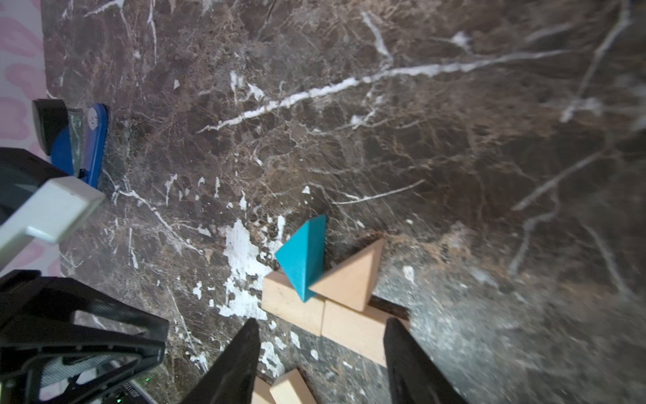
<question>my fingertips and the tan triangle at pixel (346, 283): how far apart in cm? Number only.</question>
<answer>5.4</answer>
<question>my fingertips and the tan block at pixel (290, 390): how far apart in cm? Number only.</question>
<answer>14.5</answer>
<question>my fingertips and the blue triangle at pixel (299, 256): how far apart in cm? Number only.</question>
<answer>6.8</answer>
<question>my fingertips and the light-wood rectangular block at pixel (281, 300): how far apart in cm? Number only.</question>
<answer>10.4</answer>
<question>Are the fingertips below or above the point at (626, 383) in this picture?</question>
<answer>above</answer>
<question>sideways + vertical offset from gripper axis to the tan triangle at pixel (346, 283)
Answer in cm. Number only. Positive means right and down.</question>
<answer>(1.6, 2.2)</answer>
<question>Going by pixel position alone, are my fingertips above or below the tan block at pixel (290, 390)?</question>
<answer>above</answer>
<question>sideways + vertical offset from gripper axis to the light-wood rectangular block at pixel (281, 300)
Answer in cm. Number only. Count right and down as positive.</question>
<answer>(-3.4, 6.6)</answer>
